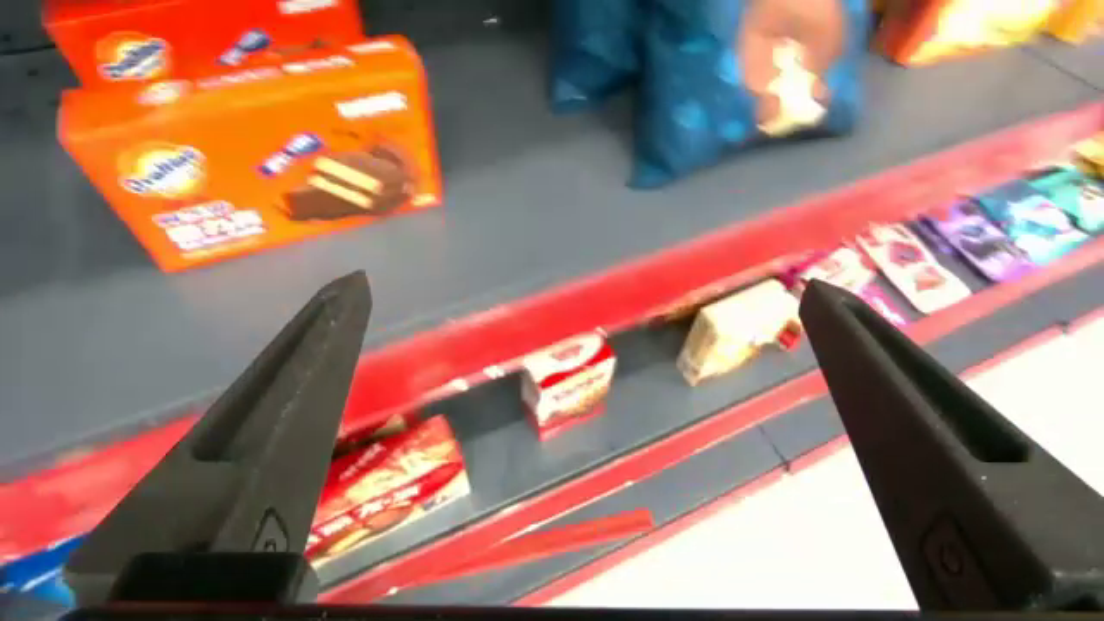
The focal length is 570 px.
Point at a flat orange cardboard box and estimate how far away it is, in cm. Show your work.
Pixel: (250, 156)
Edges: (236, 72), (266, 247)
Size in the image = sqrt((266 - 236)^2 + (247 - 72)^2) = 178 px
Actual size ≈ 10.8 cm
Depth = focal length * actual size / size in the image = 570 * 10.8 / 178 = 34.6 cm
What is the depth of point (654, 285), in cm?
38.8
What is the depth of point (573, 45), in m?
0.447
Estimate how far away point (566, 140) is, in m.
0.442
